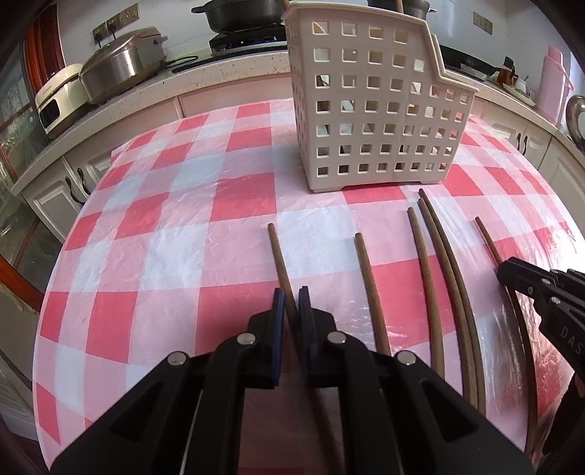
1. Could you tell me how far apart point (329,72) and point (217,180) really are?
About 5.8 in.
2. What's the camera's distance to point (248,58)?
About 10.9 in.
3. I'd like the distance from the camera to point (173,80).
About 11.0 in.
